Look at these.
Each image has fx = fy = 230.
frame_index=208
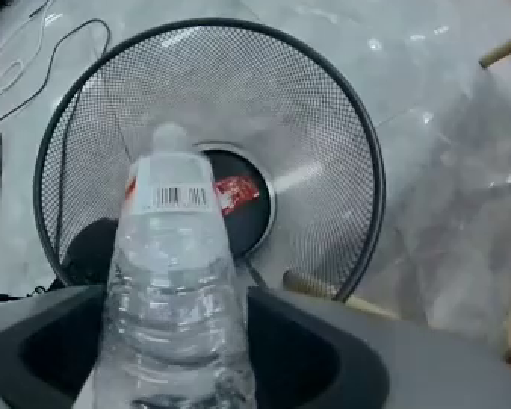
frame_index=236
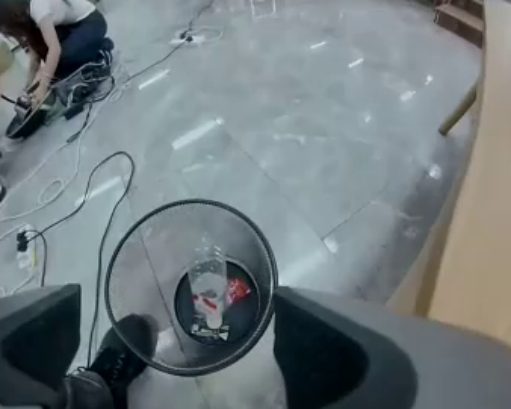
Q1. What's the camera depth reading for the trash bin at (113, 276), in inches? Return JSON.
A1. {"value_in": 11.5}

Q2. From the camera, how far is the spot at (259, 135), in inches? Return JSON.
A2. {"value_in": 29.7}

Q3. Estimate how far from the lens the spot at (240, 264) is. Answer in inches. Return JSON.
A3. {"value_in": 21.2}

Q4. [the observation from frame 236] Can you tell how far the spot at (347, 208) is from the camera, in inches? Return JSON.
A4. {"value_in": 24.6}

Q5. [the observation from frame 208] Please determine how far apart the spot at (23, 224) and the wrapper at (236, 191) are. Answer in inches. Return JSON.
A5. {"value_in": 19.1}

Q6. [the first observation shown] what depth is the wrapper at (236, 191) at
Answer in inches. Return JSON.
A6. {"value_in": 16.0}

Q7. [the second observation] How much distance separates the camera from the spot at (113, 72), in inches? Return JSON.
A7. {"value_in": 43.1}

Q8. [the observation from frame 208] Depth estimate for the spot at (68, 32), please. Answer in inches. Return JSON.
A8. {"value_in": 16.0}

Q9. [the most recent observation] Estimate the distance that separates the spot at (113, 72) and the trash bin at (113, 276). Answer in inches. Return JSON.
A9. {"value_in": 55.4}

